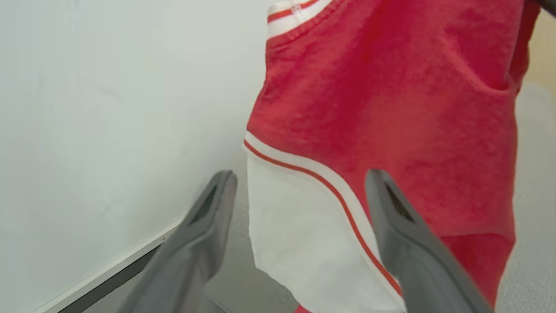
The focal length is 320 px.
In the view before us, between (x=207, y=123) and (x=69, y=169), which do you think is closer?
(x=69, y=169)

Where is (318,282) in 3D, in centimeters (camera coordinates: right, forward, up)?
(2.9, 22.7, -8.9)

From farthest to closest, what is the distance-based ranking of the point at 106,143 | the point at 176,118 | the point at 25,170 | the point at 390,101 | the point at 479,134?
the point at 176,118 → the point at 106,143 → the point at 25,170 → the point at 390,101 → the point at 479,134

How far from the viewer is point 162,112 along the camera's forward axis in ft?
2.335

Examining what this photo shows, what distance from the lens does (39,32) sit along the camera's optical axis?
492mm

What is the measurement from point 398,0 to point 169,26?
0.601m

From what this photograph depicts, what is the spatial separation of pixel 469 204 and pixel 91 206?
0.677 meters

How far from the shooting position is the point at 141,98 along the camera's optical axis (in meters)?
0.662

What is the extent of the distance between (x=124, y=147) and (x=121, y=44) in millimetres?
202

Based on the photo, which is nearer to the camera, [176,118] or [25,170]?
[25,170]

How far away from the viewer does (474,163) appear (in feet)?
0.515

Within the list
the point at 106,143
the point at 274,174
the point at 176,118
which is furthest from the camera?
the point at 176,118

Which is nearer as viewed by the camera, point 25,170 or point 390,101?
point 390,101

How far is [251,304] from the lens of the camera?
1.688 feet

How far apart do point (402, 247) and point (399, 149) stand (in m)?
0.104

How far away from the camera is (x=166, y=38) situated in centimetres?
66.4

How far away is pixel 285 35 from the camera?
17.7 centimetres

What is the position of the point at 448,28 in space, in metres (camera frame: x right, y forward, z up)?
(0.084, 0.154, 0.063)

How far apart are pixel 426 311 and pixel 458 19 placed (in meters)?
0.143

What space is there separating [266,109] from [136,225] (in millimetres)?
667

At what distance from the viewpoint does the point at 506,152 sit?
15.3 centimetres

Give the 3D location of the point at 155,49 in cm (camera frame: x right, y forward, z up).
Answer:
(-24.7, 65.3, 21.4)

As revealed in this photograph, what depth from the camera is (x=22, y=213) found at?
0.549 m
